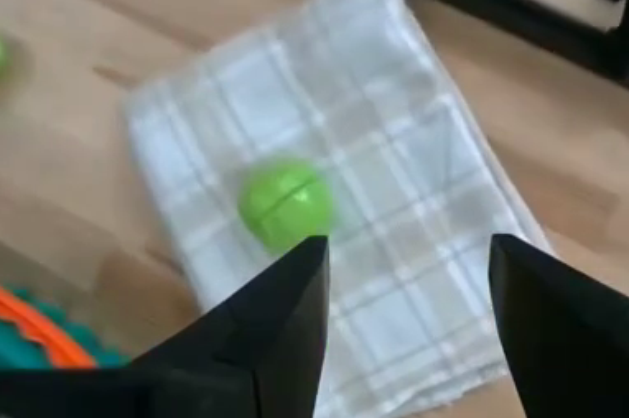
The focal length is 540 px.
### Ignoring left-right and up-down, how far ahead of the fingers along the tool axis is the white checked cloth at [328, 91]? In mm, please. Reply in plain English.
To be level with the white checked cloth at [328, 91], the gripper must still advance 220 mm.

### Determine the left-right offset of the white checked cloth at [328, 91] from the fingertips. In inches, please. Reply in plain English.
With respect to the gripper tips, the lateral displacement of the white checked cloth at [328, 91] is 1.3 in left.

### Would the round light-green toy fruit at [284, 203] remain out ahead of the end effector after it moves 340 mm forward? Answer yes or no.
no

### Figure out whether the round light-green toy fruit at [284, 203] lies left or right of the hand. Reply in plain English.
To grasp the round light-green toy fruit at [284, 203], the jaws have to slide left.

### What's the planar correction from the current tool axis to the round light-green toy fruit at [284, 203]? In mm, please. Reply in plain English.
To center the round light-green toy fruit at [284, 203] on the tool axis, the gripper moves 55 mm left and 64 mm down.

